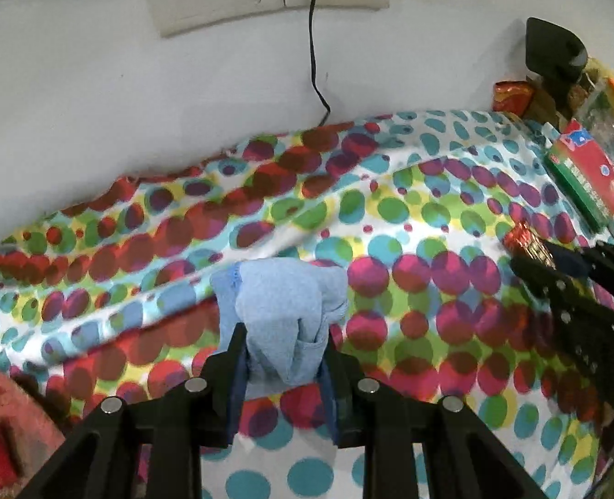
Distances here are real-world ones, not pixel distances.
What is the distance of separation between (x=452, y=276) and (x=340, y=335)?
0.281ft

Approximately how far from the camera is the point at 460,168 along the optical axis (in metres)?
0.219

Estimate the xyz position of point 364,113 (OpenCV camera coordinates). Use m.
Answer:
(0.057, -0.129, 0.245)

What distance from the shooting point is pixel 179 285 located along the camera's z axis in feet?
0.503

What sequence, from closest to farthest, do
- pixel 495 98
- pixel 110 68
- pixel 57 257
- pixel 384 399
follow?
pixel 384 399 < pixel 110 68 < pixel 57 257 < pixel 495 98

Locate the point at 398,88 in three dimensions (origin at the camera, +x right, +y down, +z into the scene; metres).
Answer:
(0.090, -0.153, 0.230)

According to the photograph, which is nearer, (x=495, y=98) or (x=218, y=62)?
(x=218, y=62)

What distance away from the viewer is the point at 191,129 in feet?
0.655

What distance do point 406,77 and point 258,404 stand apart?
288mm

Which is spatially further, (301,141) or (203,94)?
(301,141)

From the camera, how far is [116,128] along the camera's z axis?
167 millimetres

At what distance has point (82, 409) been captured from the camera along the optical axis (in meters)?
0.120

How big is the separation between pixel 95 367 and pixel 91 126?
17.8 cm

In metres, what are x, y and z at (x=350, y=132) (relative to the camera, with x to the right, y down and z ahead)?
(0.040, -0.103, 0.233)

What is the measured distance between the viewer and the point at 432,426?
6.4 centimetres

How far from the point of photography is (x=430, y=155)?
0.224 meters

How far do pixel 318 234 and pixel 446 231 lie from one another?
9.4 cm

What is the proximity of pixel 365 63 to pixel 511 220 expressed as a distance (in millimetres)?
180

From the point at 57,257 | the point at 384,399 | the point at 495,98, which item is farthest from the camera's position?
the point at 495,98

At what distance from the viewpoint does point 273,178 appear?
0.681ft

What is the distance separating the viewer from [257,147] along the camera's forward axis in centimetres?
22.4

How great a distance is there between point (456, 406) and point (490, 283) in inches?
5.27

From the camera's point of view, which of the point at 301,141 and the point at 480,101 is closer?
the point at 301,141
